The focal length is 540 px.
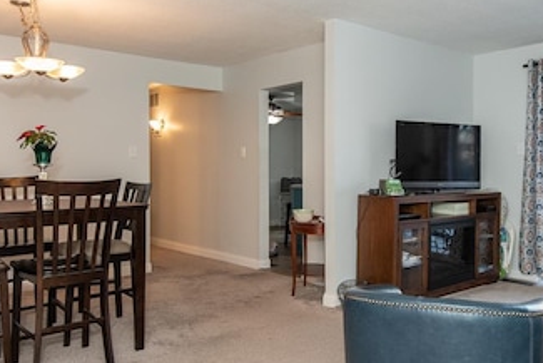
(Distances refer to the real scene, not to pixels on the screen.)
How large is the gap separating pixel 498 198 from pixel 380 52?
180cm

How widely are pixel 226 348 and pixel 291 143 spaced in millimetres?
6883

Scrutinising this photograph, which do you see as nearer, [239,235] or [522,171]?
[522,171]

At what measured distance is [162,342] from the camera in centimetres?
349

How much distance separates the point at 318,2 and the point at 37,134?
2249 mm

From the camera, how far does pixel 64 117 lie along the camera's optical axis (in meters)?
5.42

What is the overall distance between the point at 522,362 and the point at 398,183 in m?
2.96

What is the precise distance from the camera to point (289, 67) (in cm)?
547

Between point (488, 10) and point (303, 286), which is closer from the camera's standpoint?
point (488, 10)

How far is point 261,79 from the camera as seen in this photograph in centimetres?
585

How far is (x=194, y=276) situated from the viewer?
557 cm

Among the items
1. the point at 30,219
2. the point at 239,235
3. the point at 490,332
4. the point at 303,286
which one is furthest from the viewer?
the point at 239,235

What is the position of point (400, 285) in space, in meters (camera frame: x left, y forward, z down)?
(-1.01, 4.09, 0.81)

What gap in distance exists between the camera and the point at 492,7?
153 inches

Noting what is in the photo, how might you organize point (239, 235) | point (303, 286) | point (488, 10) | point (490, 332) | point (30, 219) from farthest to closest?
point (239, 235) → point (303, 286) → point (488, 10) → point (30, 219) → point (490, 332)

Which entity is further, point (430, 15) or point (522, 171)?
point (522, 171)

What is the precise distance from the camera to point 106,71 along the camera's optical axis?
5.70 meters

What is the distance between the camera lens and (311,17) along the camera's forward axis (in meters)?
4.27

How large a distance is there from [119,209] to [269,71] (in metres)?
2.97

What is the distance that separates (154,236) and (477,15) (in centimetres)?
537

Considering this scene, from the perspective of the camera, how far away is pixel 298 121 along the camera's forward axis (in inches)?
390

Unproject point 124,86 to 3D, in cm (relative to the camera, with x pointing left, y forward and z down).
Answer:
(146, 581, -95)

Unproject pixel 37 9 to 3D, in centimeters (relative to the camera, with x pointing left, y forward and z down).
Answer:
(162, 415, -120)
